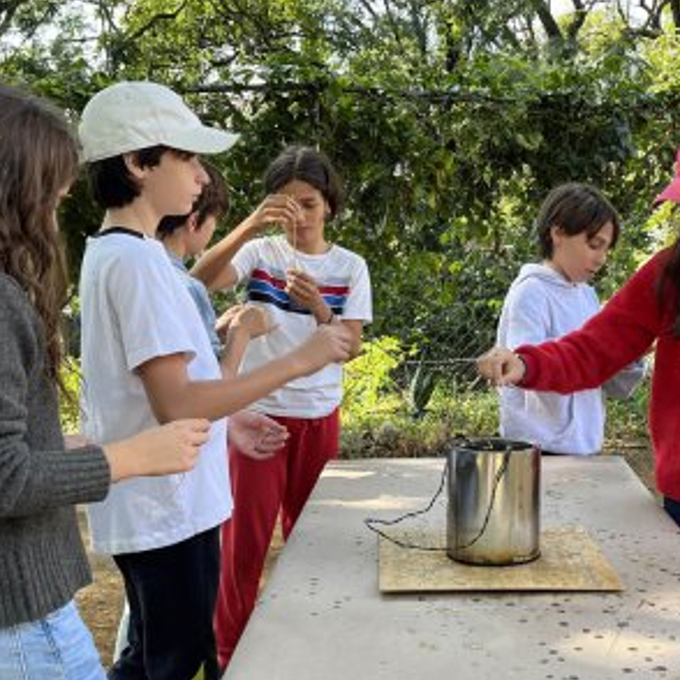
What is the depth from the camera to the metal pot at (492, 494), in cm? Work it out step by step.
Edge pixels: (492, 437), (492, 566)
Physical span parallel to the image plane ≈ 22.8 cm
Span in the image = 566 − 437 = 129 px
Focal length ≈ 1030 px
Distance = focal length × physical span / span in the image = 1030 × 22.8 / 129 = 182.0 cm
